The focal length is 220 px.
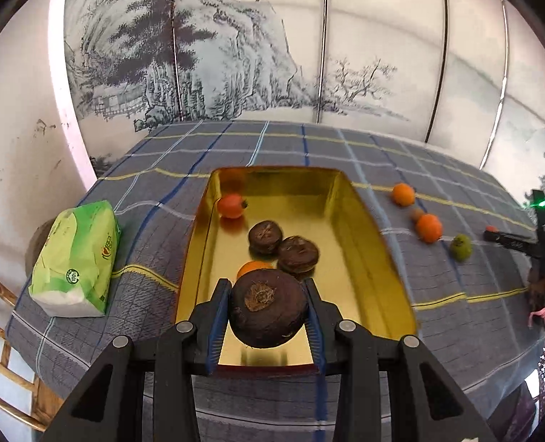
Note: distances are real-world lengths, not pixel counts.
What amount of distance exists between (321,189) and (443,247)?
0.206 metres

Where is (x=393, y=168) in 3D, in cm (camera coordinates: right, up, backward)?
(26.4, 11.6, -42.3)

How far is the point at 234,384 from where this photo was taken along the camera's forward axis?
0.134 m

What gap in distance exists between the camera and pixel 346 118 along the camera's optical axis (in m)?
0.731

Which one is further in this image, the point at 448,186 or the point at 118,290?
the point at 448,186

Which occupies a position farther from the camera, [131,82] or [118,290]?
[131,82]

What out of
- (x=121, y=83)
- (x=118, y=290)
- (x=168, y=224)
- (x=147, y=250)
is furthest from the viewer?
(x=121, y=83)

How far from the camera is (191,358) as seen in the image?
60 mm

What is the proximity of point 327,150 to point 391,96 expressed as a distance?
0.497m

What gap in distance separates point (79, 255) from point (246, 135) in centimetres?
45.8

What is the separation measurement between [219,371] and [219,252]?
0.139 meters

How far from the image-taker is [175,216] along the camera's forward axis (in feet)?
0.872

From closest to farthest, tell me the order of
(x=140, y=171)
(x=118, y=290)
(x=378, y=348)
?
(x=378, y=348) → (x=118, y=290) → (x=140, y=171)

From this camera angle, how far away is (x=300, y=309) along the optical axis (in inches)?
3.55

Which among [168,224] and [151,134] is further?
[151,134]

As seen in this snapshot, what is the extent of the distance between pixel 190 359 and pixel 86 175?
1130 millimetres

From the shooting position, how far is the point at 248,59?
0.580 meters

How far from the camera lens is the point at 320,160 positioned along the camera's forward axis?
41.8 centimetres

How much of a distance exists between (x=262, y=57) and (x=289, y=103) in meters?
0.196

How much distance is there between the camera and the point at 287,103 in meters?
0.699

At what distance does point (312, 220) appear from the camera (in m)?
0.282

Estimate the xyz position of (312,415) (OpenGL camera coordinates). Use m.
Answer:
(0.031, -0.145, -0.115)

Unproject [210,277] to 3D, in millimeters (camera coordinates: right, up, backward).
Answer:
(-61, -56, -208)
